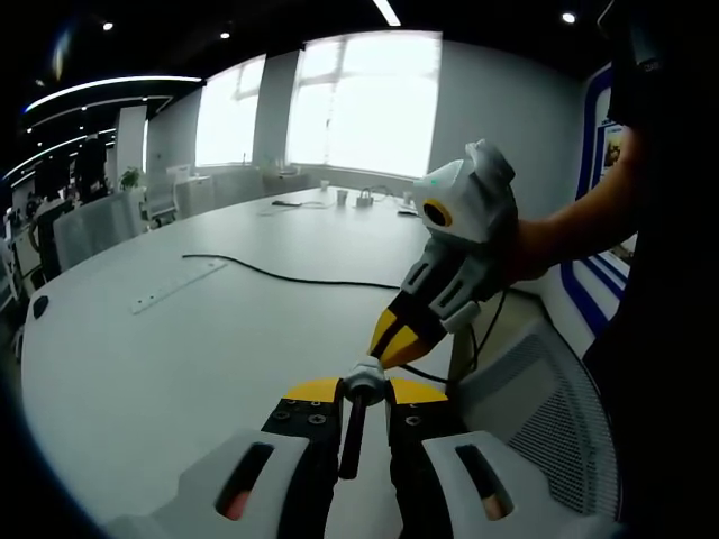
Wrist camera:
depth from camera for the spot at pixel (521, 216) 6.6 feet.
Which is closest to the camera between the gland at (365, 381) and the spot at pixel (504, 121)? The gland at (365, 381).
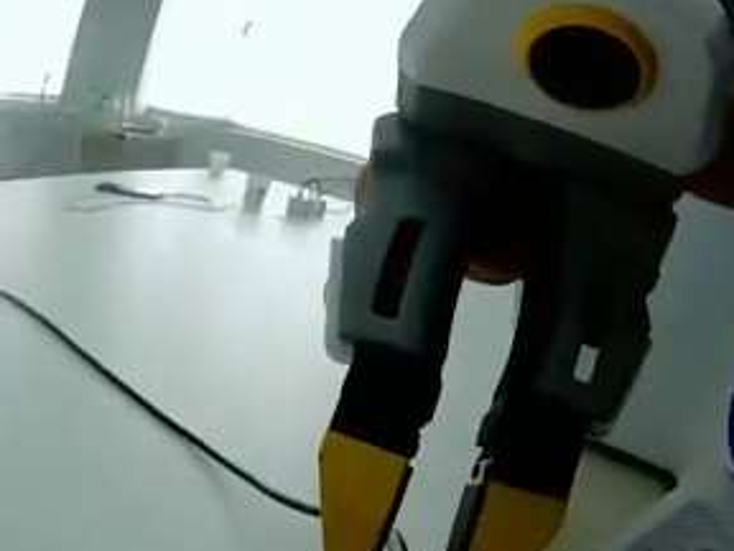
depth from camera for the spot at pixel (263, 52) 9.1 feet.
Which is closest to the camera between the spot at pixel (460, 381) and the spot at pixel (6, 34)? The spot at pixel (460, 381).
